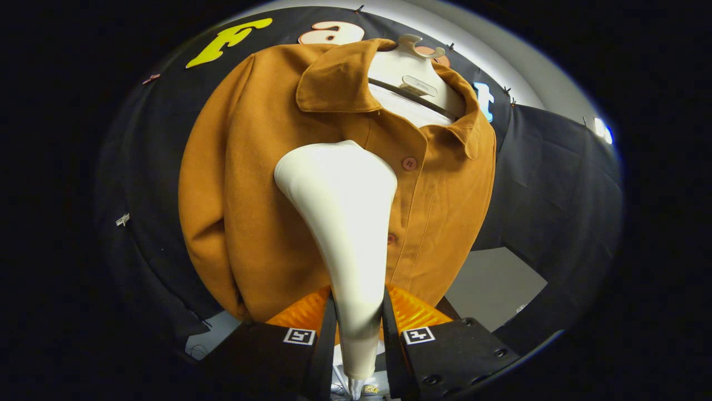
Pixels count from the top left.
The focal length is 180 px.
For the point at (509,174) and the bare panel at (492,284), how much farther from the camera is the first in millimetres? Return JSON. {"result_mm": 506}
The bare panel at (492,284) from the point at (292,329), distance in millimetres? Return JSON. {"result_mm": 456}
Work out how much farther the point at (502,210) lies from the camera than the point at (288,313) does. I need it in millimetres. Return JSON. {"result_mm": 795}
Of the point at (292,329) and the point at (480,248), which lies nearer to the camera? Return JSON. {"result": "point at (292,329)"}
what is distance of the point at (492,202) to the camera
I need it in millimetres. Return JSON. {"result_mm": 922}
